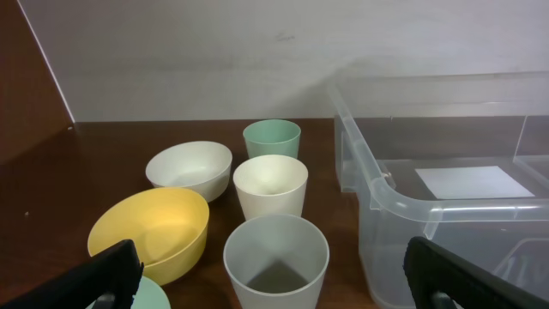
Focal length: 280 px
Drag the bowl seen at <159, 218> horizontally toward the nearest side edge of the frame. Which of its sides is at the front, left or right?
Left
Imagine wiping the image blank with a sideways stroke beginning at the left border. Does the container seen at <424, 123> vanish ahead of the centre point?
No
A person stands in front of the camera, facing it. Which of their hands, left or right, is farther from the bowl seen at <159, 218>?
Left
